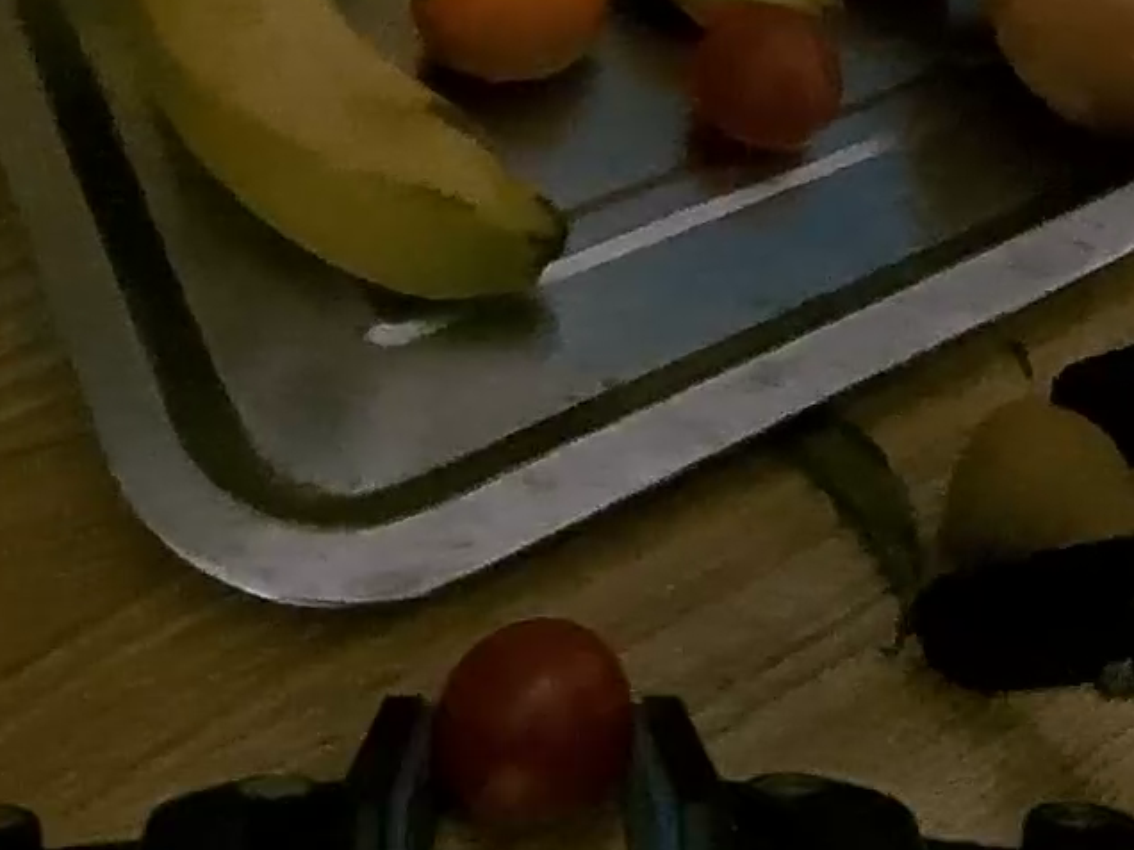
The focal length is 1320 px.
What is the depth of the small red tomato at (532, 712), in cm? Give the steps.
Actual span ≈ 2.7 cm
Opposite edges: (532, 619), (532, 838)
Span in pixels = 838 − 619 = 219 px
Distance = focal length × actual span ÷ span in pixels = 1320 × 2.7 ÷ 219 = 16.3 cm
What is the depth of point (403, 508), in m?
0.178
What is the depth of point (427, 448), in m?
0.193
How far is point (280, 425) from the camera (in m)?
0.193
